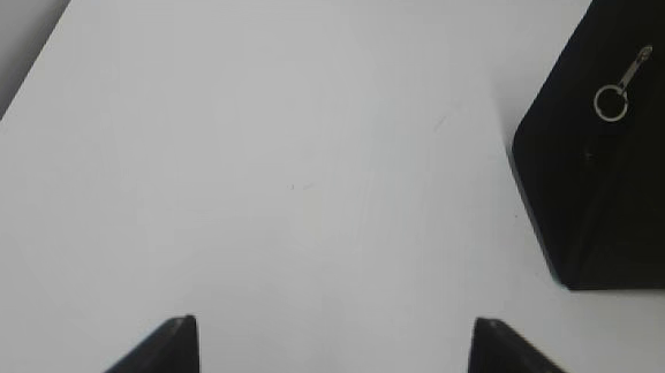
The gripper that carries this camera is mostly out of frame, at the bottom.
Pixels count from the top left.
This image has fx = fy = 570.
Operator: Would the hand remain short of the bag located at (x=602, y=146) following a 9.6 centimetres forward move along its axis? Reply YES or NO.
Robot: YES
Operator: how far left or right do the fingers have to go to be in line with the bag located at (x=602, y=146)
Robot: 0.165 metres right, approximately.
